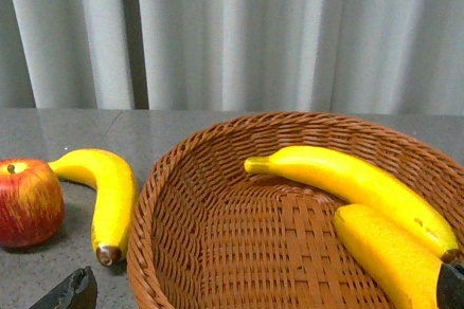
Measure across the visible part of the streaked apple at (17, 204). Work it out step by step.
True span ≈ 7.3 cm
Edges: (8, 159), (25, 245)
Span in the image = √((25 − 8)² + (245 − 159)²) = 88 px
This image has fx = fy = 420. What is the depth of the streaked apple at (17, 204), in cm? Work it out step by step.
Depth = focal length × true span / span in the image = 420 × 7.3 / 88 = 34.8 cm
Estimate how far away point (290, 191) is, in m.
0.41
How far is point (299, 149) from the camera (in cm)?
40.6
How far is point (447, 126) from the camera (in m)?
0.59
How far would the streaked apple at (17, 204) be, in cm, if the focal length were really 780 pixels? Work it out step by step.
Depth = focal length × true span / span in the image = 780 × 7.3 / 88 = 64.7 cm
